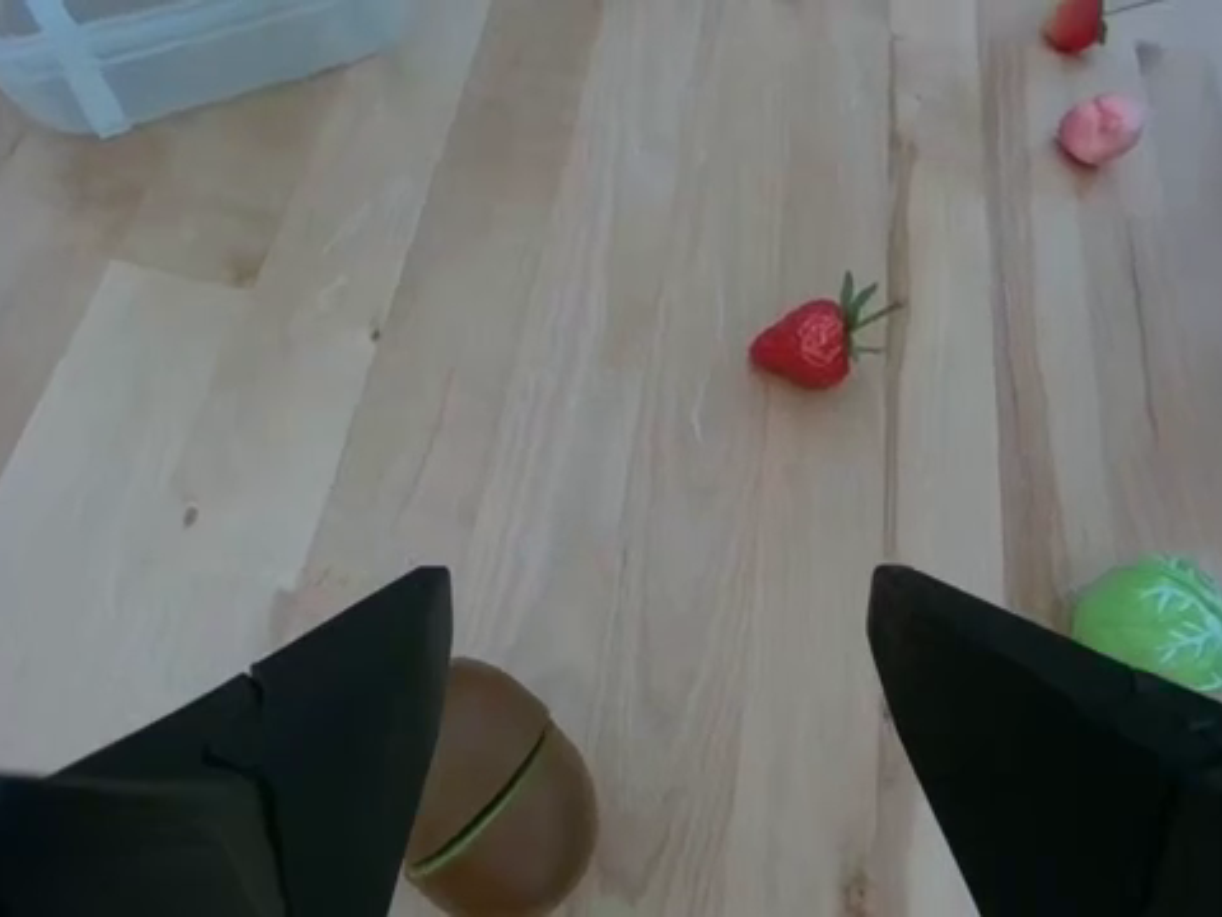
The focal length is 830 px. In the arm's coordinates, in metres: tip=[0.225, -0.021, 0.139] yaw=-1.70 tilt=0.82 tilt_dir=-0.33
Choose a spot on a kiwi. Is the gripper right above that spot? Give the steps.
Kiwi: pixel (500, 816)
Going straight down, the gripper lands at: (546, 728)
Offset right in the image ≈ -0.011 m
Offset up in the image ≈ -0.021 m
Image right, in the arm's axes = (cos(yaw), sin(yaw)) = (cos(-1.70), sin(-1.70)) = (-0.129, -0.992)
Image up, in the arm's axes = (-sin(yaw), cos(yaw)) = (0.992, -0.129)
Move = offset right × image right + offset up × image up = -0.011 × (-0.129, -0.992) + (-0.021) × (0.992, -0.129) = (-0.019, 0.014) m
Target = tip + move = (0.225, -0.021) + (-0.019, 0.014) = (0.206, -0.007) m
Distance to move = √((-0.019)² + 0.014²) = 0.024 m
Lined up (within 0.02 m)? 0.024 ≥ 0.02, so no
